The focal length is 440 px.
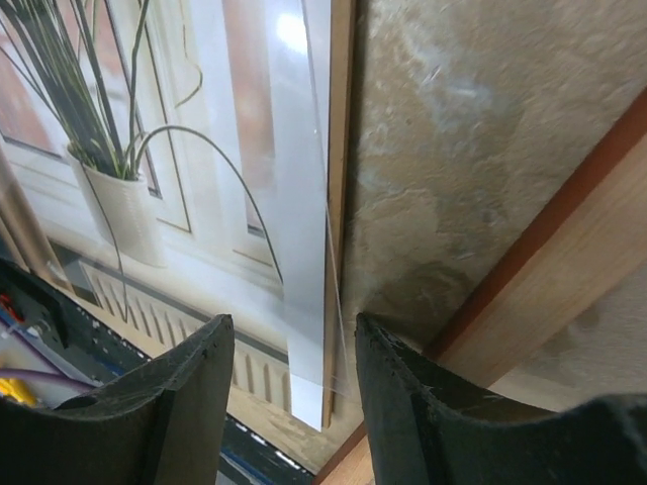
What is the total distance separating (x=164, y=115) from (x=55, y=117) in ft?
0.213

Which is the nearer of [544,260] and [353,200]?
[544,260]

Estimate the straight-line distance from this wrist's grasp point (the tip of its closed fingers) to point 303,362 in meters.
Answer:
0.043

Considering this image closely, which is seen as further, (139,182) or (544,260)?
(139,182)

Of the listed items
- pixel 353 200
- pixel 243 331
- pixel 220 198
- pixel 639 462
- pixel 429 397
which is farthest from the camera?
pixel 243 331

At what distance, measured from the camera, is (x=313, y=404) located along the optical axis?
20.3 cm

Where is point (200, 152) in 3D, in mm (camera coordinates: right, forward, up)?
(-40, 139, 29)

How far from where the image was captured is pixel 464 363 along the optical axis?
5.09 inches

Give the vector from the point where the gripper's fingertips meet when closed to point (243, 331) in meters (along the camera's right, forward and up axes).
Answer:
(-0.026, 0.048, -0.012)

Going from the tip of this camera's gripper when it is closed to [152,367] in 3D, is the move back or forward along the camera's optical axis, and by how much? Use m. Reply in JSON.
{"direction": "back", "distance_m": 0.055}

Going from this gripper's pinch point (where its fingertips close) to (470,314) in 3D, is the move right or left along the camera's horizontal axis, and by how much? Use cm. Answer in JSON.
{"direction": "right", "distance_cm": 5.0}

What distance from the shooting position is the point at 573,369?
12.2 cm

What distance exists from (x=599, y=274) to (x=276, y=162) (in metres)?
0.084

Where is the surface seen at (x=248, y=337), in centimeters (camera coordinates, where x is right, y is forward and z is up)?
(-3.4, 19.7, -4.3)

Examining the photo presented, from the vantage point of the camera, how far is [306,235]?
0.451 feet

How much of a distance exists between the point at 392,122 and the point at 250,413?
0.204 metres

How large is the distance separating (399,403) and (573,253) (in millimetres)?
49

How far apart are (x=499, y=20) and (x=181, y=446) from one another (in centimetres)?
9.8

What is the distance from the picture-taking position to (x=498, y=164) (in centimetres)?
9.8

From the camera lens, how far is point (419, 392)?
0.080 metres

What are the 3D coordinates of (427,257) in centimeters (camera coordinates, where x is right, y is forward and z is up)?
(2.8, 12.3, -0.4)

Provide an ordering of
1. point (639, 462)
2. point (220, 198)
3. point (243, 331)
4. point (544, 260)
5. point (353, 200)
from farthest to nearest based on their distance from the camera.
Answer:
1. point (243, 331)
2. point (220, 198)
3. point (353, 200)
4. point (544, 260)
5. point (639, 462)

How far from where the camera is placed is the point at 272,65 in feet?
0.357

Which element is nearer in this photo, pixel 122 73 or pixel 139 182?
pixel 122 73

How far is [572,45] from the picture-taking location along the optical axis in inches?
3.13

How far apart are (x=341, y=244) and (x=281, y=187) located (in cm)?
2.5

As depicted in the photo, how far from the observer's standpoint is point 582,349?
0.382 feet
